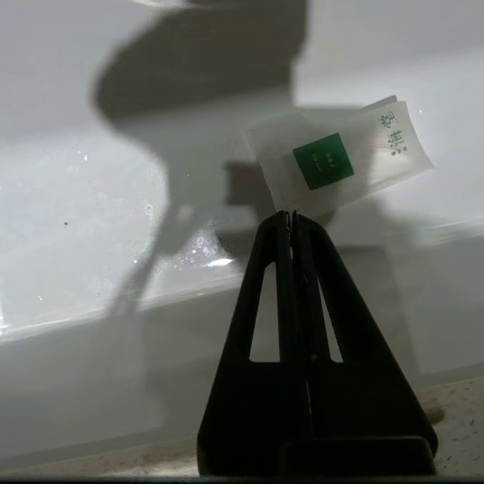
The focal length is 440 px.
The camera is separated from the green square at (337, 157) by 251 mm.
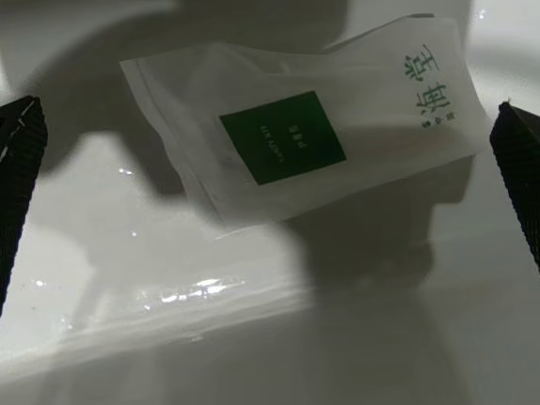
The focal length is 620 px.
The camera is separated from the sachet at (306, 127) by 171 mm.
